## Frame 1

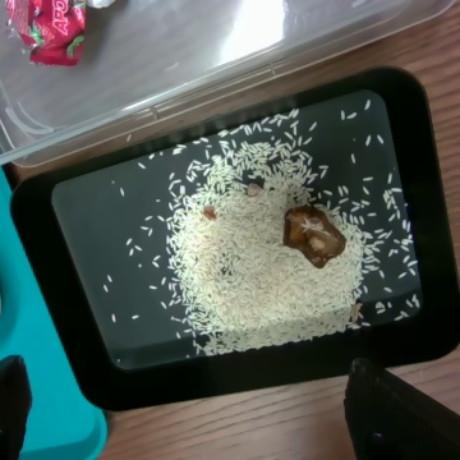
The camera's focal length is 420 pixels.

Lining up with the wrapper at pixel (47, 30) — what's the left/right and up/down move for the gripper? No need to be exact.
3 inches left, 3 inches up
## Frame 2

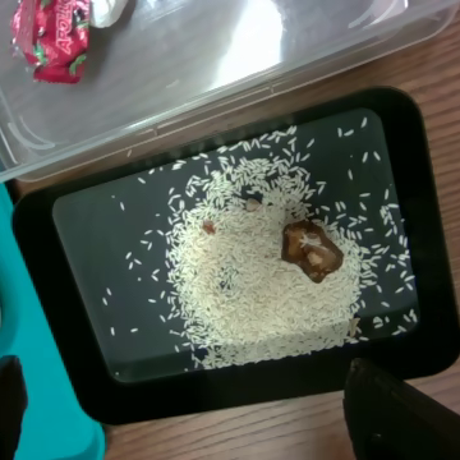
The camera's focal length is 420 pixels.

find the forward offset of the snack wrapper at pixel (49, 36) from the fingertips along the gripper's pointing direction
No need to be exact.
8 inches
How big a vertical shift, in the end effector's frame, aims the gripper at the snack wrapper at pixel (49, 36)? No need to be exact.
3 inches up
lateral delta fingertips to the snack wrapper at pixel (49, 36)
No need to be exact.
3 inches left
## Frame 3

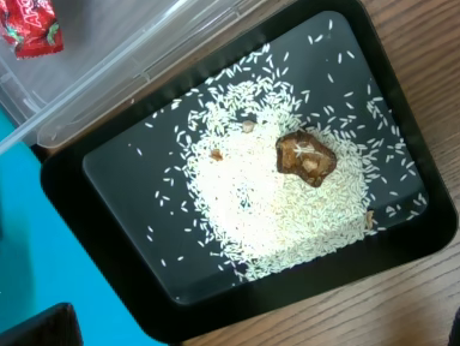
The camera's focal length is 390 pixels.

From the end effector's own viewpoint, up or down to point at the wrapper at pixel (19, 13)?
up
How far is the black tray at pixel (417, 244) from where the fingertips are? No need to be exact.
9 inches
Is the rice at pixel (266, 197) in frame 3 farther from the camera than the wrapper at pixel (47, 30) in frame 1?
yes
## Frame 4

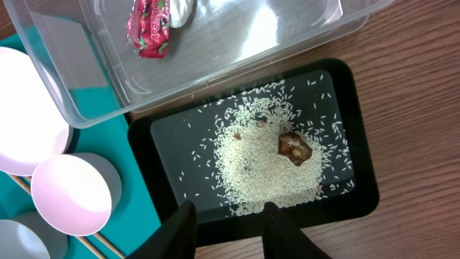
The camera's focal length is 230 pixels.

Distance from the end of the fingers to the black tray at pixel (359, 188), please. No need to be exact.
10 inches
